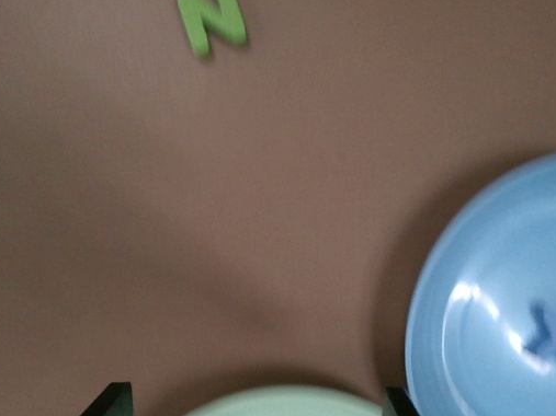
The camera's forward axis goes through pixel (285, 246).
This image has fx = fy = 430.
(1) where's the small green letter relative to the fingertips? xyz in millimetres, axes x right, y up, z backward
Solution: -33, 181, -52
